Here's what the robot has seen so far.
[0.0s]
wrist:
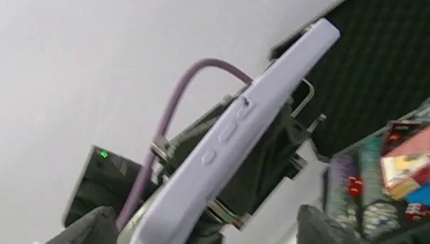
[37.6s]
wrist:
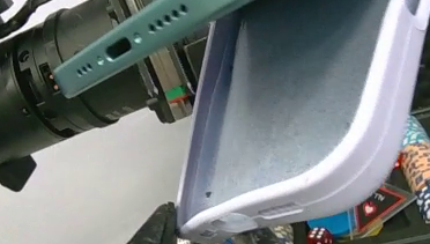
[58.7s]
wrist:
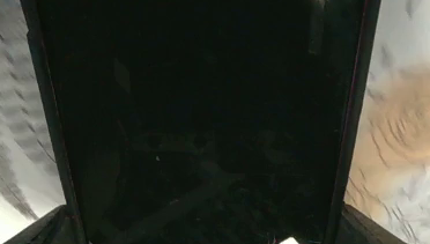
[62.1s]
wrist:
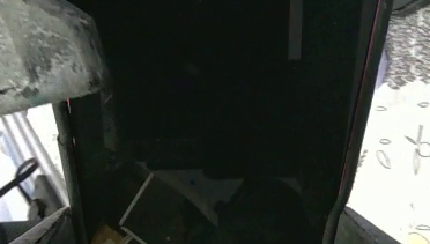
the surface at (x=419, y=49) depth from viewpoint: 221 mm
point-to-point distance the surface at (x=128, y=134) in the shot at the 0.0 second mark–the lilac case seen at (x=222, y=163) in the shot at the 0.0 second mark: 630 mm
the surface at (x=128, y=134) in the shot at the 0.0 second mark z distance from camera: 793 mm
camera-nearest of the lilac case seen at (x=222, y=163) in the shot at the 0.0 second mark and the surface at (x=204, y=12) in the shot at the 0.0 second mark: the lilac case seen at (x=222, y=163) in the shot at the 0.0 second mark
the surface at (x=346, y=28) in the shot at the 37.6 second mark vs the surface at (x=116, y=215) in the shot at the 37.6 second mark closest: the surface at (x=346, y=28) in the shot at the 37.6 second mark
